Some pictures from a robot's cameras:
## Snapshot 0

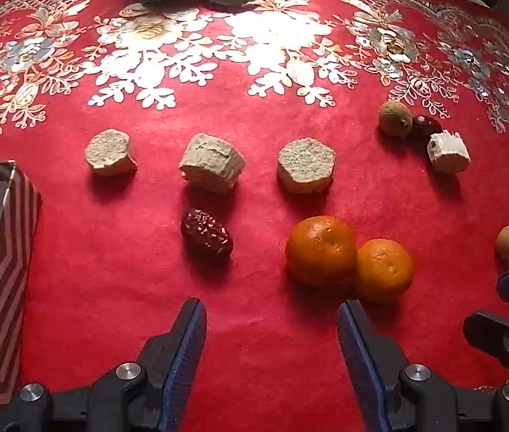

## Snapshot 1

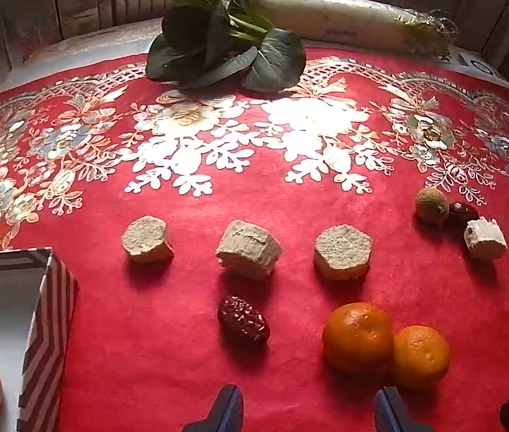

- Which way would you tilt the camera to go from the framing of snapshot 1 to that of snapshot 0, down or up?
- Down.
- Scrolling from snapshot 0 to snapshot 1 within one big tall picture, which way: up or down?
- Up.
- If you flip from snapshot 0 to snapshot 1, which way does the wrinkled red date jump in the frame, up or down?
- Down.
